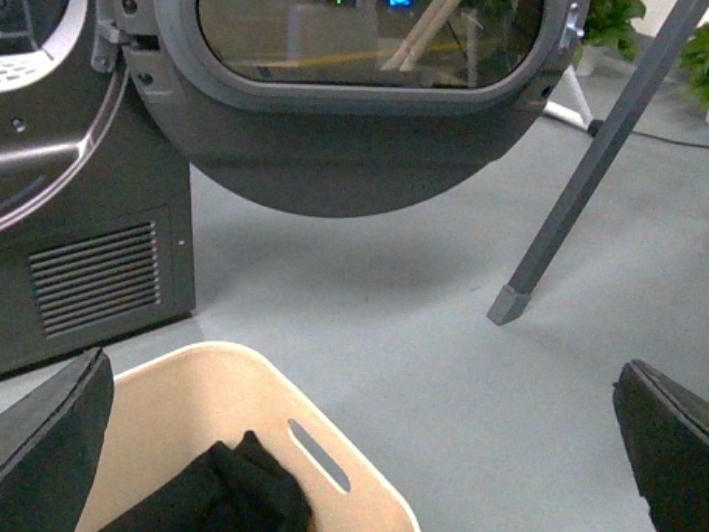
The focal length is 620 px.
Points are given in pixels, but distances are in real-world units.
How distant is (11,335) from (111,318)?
12.5 cm

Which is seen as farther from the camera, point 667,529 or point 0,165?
point 0,165

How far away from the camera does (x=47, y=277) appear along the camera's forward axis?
29.11 inches

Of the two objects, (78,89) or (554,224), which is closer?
(78,89)

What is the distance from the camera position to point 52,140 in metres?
0.661

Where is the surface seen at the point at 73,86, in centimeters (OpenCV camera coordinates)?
(-30.1, -19.3, 63.9)

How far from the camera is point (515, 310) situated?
0.974m

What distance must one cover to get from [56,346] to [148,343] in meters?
0.122

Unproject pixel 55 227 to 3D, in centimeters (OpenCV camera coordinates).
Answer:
(-35.8, -4.5, 71.2)

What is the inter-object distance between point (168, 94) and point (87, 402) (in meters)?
0.606

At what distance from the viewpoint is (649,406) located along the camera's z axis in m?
0.095

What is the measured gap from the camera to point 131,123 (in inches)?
27.17

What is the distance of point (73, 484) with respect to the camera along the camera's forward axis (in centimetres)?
8.4

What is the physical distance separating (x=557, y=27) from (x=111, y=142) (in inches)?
20.27

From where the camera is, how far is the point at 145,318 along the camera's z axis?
84.8 cm

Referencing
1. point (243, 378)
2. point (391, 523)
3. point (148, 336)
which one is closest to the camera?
point (391, 523)

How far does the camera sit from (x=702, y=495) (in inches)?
3.35

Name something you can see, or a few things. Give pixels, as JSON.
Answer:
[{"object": "hamper", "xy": [213, 391]}]
